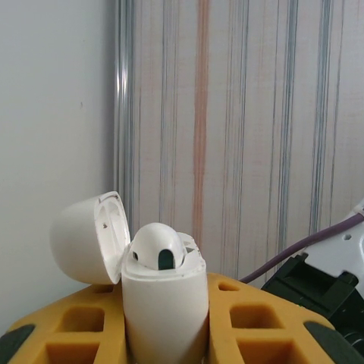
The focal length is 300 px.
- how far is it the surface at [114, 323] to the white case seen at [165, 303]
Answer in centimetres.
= 1.3
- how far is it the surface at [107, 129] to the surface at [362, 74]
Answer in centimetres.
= 70.6
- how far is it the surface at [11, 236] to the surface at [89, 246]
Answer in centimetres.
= 70.8
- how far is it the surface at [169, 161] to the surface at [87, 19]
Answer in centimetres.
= 47.5
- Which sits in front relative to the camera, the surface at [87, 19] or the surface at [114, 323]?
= surface at [114, 323]
